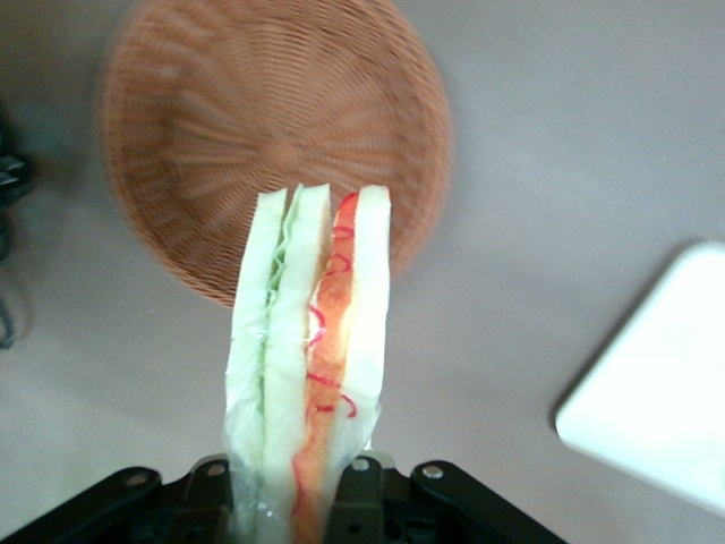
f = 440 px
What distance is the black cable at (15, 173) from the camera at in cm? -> 40.7
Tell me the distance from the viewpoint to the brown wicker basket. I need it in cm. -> 39.4
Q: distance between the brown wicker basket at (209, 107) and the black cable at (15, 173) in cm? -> 19.4
